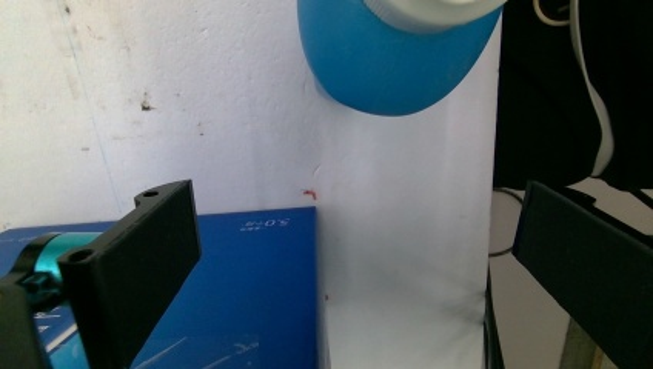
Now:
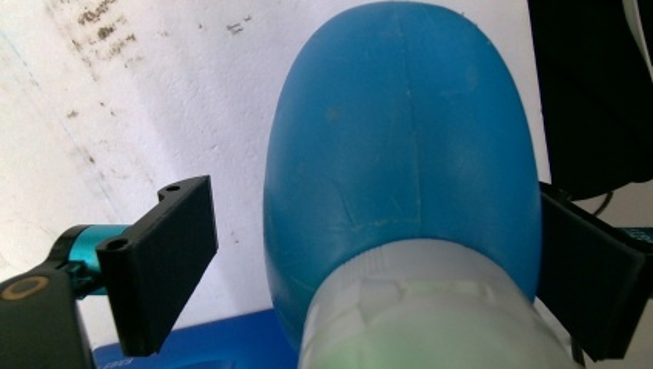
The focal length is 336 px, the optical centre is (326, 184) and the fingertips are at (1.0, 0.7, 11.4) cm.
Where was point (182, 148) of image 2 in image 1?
[171, 22]
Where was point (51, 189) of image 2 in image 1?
[9, 31]
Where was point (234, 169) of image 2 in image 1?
[218, 58]
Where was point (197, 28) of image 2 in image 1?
out of view
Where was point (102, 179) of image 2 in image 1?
[74, 34]
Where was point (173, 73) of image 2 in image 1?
out of view
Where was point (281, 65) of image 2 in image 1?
out of view
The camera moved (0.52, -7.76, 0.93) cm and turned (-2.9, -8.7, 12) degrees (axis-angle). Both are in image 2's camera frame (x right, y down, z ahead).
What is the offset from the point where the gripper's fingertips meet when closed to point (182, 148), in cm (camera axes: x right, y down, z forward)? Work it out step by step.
In image 1: (171, 22)
Lens distortion: small
Without the rotation = (171, 22) rotated by (2.9, 8.7, -12) degrees = (196, 41)
Shift in y = 41 − 148 = -107 px
Pixels from centre = 41 − 184 = -143 px
Depth = (focal length × move down − pixels from centre × move ahead) / shift = (336 × (-7.76) − (-143) × 0.93) / (-107) = (-2607.36 − (-132.99)) / (-107) = -2474.37 / (-107) = 23.1 cm
Right of the camera = (x − centre x) × depth / focal length = (182 − 326) × 23.1 / 336 = -9.9 cm
Down from the camera = (y − centre y) × depth / focal length = (148 − 184) × 23.1 / 336 = -2.5 cm
From the fingertips = (right, down, depth) − fingertips = (-9.9, -2.5, 23.1) − (1.0, 0.7, 11.4) = (-10.9, -3.2, 11.7) cm
Would the fingertips close on that exact spot? no
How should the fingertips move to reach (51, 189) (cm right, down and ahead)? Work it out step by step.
In image 1: (9, 31)
Lens distortion: small
Without the rotation = (9, 31) rotated by (2.9, 8.7, -12) degrees = (67, 88)
Shift in y = 88 − 189 = -101 px
Pixels from centre = 88 − 184 = -96 px
Depth = (focal length × move down − pixels from centre × move ahead) / shift = (336 × (-7.76) − (-96) × 0.93) / (-101) = (-2607.36 − (-89.28)) / (-101) = -2518.08 / (-101) = 24.9 cm
Right of the camera ≈ -20.7 cm
Down from the camera ≈ 0.4 cm
From the fingertips = (right, down, depth) − fingertips = (-20.7, 0.4, 24.9) − (1.0, 0.7, 11.4) = (-21.7, -0.3, 13.5) cm
Would the fingertips close on that exact spot? no
